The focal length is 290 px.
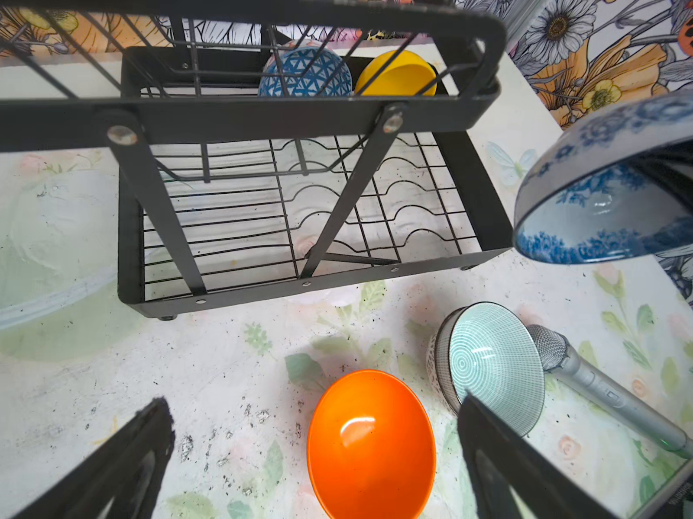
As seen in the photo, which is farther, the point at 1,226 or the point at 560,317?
the point at 560,317

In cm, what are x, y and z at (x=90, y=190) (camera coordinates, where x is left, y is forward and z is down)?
(28.6, 29.4, -7.2)

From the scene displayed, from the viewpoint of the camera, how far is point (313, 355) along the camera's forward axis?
31.4cm

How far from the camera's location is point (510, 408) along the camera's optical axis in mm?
310

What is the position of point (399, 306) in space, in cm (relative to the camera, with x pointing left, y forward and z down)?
(-6.2, 36.6, 5.3)

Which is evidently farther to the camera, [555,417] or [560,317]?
[560,317]

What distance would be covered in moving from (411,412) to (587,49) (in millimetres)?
720

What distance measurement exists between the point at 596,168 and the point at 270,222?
287 millimetres

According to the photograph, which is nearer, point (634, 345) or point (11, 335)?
point (11, 335)

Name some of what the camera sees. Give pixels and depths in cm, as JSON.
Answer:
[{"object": "orange bowl", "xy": [360, 427], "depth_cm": 28.7}]

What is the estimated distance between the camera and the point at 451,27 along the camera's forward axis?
9.1cm

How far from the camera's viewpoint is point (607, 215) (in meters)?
0.213

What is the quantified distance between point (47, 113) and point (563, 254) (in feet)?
0.926

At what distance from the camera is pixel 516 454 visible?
7.8 cm

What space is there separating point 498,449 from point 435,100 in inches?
4.39

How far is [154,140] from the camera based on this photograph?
3.61 inches

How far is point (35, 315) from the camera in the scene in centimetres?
24.4

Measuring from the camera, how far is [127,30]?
0.367m
